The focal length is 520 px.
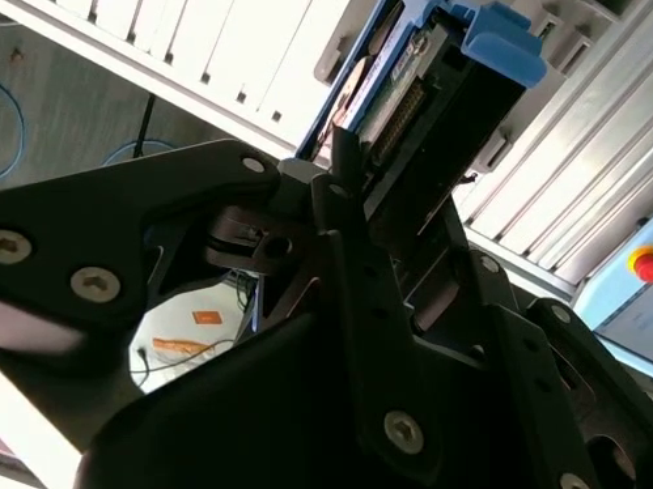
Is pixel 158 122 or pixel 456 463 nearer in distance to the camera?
pixel 456 463

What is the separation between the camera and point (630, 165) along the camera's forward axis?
1.653ft

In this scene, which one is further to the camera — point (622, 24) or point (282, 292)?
point (622, 24)

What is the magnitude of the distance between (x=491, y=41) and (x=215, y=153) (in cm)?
6.4

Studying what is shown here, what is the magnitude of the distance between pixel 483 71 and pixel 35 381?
0.346 feet

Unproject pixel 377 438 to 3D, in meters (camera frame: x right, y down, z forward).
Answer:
(0.006, 0.024, 0.065)

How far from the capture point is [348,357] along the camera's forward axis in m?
0.075

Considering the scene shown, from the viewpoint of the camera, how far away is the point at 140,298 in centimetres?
7.4

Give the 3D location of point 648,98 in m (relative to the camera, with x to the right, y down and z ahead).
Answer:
(0.299, -0.135, 0.464)

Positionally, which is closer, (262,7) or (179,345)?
(262,7)

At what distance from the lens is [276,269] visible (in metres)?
0.116

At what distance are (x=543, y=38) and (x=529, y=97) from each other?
0.066 meters

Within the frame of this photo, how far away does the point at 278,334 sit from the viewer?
84mm

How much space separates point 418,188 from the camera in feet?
0.437

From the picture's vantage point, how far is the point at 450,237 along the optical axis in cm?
13.2

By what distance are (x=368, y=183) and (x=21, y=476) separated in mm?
1173

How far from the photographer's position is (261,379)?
7.4 cm

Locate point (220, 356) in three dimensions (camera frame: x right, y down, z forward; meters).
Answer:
(-0.015, 0.016, 0.076)

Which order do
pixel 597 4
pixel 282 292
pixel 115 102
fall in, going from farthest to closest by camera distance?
pixel 115 102 > pixel 597 4 > pixel 282 292

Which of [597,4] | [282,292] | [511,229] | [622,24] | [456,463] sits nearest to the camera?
[456,463]

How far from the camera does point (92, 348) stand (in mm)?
69

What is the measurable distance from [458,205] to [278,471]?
1.703 ft
